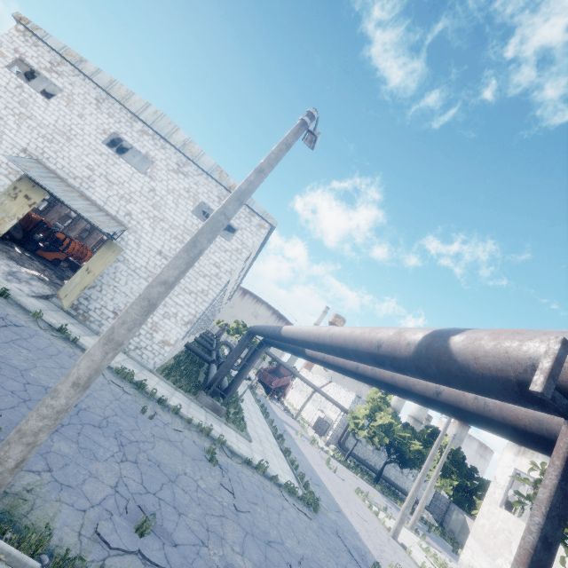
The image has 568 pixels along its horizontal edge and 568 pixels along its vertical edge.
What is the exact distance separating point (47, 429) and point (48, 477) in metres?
1.78

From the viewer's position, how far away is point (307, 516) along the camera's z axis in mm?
11688

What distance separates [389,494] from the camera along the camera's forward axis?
34.2m

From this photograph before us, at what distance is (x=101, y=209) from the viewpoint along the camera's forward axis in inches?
628

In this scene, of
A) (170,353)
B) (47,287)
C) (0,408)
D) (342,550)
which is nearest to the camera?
(0,408)

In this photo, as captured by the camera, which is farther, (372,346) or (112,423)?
(112,423)

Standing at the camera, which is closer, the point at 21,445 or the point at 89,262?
the point at 21,445

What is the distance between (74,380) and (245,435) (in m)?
14.0

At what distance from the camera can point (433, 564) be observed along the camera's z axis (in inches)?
719

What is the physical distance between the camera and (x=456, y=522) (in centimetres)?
3712

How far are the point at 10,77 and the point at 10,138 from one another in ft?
12.0

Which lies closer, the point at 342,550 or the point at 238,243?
the point at 342,550

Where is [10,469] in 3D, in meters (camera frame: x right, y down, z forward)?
(-4.01, 2.71, 4.16)

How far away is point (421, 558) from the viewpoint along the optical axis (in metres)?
17.9

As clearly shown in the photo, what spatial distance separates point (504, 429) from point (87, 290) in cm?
1804

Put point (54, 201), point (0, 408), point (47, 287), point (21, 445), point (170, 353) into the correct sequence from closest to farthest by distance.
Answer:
1. point (21, 445)
2. point (0, 408)
3. point (47, 287)
4. point (170, 353)
5. point (54, 201)

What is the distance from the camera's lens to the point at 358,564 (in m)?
10.7

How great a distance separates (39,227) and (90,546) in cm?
2238

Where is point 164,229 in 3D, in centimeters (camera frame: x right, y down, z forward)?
(-706, -323, 1680)

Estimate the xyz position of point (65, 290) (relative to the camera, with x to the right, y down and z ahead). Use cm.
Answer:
(-1129, 34, 1466)

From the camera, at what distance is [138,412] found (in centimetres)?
1003

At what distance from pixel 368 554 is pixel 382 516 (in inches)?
449

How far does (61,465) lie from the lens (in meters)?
5.71
